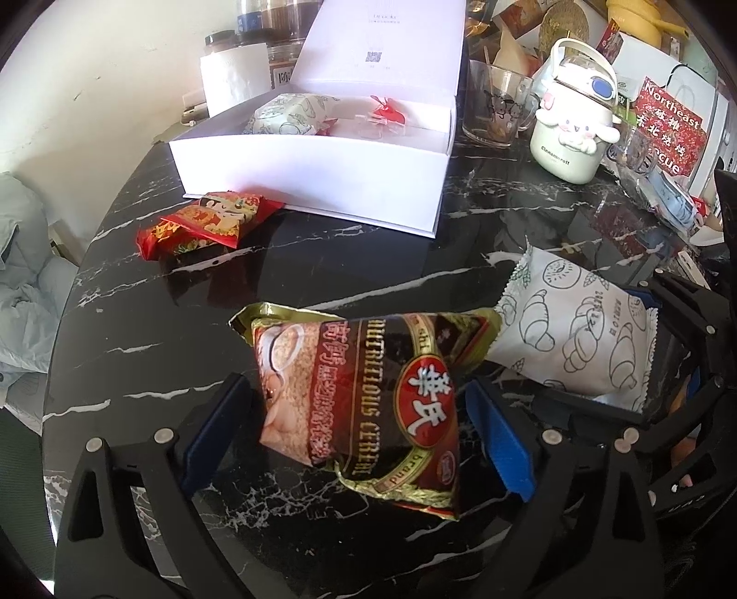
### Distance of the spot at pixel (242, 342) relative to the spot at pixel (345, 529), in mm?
Roughly 98 millimetres in a straight line.

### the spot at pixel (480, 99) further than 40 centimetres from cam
No.

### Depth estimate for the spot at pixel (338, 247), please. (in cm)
17.3 centimetres, roughly.

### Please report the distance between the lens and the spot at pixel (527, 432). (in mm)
Around 67 millimetres.

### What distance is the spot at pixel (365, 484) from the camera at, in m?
Its depth is about 0.068 metres.

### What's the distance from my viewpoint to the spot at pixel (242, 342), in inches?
The camera is 5.2 inches from the spot at pixel (242, 342).

